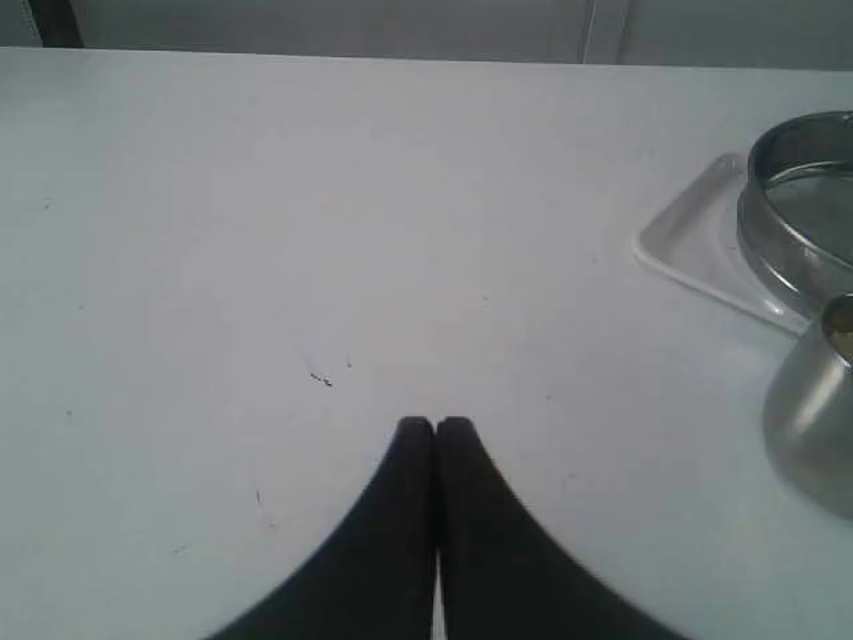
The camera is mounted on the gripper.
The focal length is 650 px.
How far in front of the tool tip does the cup located at [813, 412] sit along the tool axis, ignoring sideways offset? Give it in cm. Just the number. -> 13.8
to reach the cup located at [813, 412] do the jaws go right? -> Yes.
